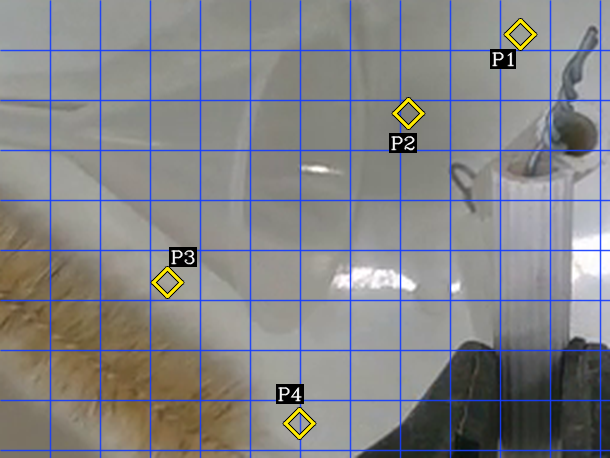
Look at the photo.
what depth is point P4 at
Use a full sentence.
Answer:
The distance between the camera and point P4 comes out to 25.7 cm.
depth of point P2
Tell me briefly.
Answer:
Point P2 lies at roughly 23.4 cm from the camera.
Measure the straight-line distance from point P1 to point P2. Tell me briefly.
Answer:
Point P1 and point P2 are 3.1 cm apart.
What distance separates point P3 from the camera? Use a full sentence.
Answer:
The camera sees point P3 at a depth of 25.0 cm.
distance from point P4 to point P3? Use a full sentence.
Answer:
The real-world distance between point P4 and point P3 is approximately 4.5 cm.
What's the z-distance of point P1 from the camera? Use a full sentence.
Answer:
The image puts point P1 at a depth of 22.6 cm.
